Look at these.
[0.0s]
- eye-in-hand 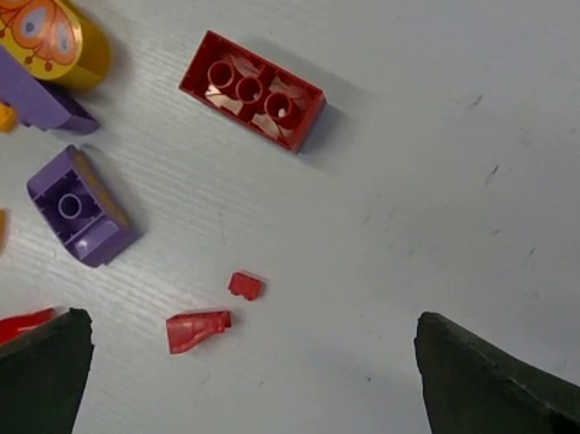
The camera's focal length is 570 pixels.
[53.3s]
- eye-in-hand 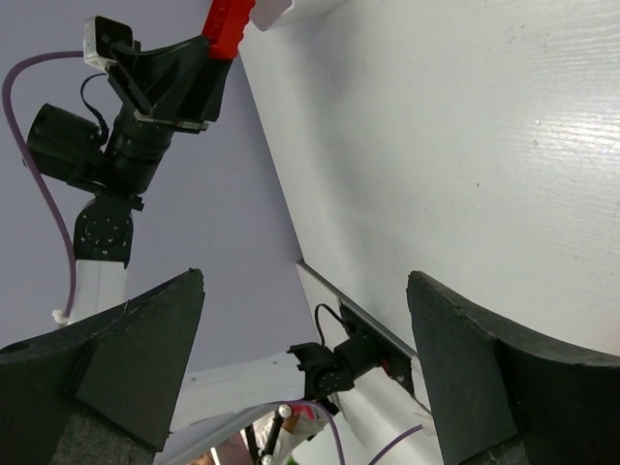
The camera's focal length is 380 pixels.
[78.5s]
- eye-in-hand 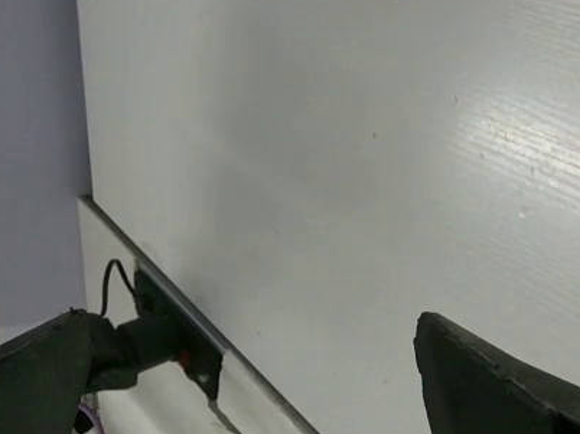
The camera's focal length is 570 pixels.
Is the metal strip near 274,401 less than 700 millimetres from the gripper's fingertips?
yep
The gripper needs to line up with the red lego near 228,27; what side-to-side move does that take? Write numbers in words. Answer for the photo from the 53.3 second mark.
seventy-five millimetres left
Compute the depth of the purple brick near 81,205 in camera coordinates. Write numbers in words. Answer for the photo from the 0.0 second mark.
three hundred millimetres
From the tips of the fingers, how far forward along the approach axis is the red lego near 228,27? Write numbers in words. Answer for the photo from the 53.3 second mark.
two hundred sixty-four millimetres
